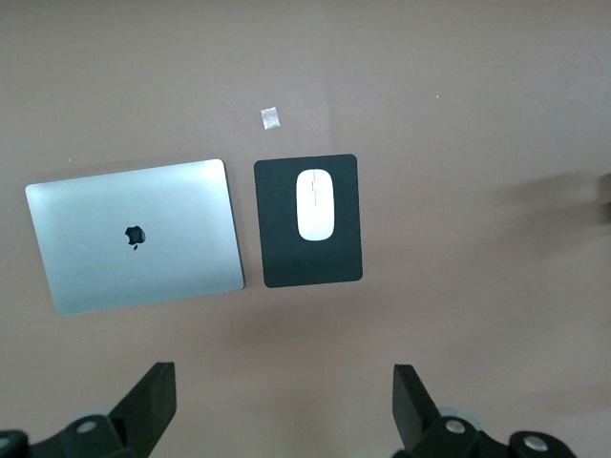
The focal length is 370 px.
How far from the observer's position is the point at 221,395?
63.5 cm

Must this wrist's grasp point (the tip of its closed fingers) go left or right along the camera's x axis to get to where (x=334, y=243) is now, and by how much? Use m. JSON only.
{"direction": "right", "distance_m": 0.053}

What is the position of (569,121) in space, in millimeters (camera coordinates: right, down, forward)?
(424, -181, 596)

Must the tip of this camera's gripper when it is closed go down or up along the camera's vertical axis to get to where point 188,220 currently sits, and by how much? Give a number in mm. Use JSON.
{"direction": "up", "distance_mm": 81}

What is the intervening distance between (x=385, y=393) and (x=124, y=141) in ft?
1.97

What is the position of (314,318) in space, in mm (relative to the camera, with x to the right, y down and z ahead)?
(10, 143, 623)

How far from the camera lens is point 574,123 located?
597 mm

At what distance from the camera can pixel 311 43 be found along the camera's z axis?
0.56 m

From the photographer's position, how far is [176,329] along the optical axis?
61.3 centimetres

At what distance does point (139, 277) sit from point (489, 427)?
671 millimetres

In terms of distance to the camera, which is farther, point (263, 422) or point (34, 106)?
point (263, 422)

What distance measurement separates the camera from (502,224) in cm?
61.6

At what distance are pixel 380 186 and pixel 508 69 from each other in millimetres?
272

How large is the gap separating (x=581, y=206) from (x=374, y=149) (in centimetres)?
36.9

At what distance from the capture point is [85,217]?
568 millimetres

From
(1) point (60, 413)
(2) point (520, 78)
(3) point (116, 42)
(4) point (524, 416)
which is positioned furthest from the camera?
(4) point (524, 416)

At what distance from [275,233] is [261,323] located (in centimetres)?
15.5

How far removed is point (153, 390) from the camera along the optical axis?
13.0cm

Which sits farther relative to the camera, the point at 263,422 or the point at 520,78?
the point at 263,422

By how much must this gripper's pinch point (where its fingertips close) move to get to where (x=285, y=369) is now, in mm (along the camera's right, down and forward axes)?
(-28, 172, 469)

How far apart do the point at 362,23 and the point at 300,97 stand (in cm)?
14.5

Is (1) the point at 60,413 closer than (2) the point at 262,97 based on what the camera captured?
No

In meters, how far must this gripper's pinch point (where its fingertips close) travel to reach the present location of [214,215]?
0.44

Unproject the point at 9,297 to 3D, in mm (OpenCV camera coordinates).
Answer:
(-482, 103, 590)

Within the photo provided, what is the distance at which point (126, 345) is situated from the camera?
612mm

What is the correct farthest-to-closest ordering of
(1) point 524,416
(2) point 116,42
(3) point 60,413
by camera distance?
(1) point 524,416 → (3) point 60,413 → (2) point 116,42

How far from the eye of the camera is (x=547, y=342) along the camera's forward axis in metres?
0.65
